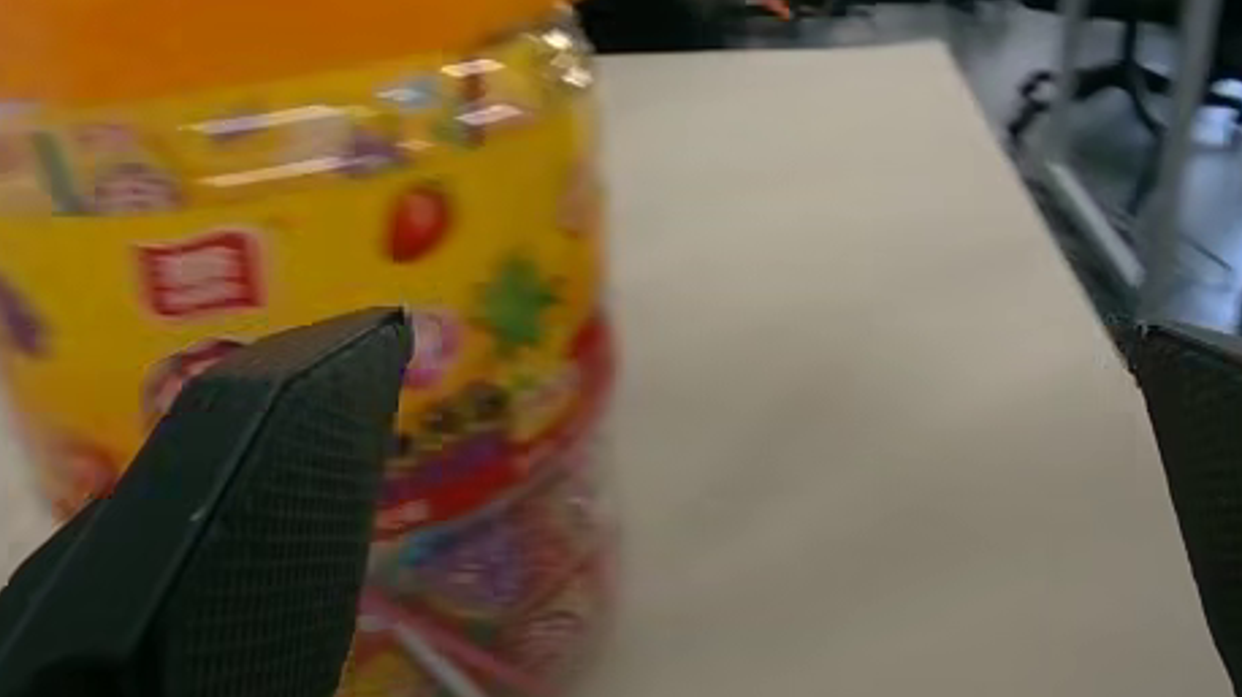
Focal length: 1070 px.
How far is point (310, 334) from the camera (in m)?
0.092
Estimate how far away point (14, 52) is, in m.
0.141
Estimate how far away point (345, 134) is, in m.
0.155
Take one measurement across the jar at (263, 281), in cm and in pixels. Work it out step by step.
Real size ~ 11.0 cm
Endpoints: (9, 397), (601, 128)
Apparent size = sqrt((601 - 9)**2 + (397 - 128)**2) = 650 px
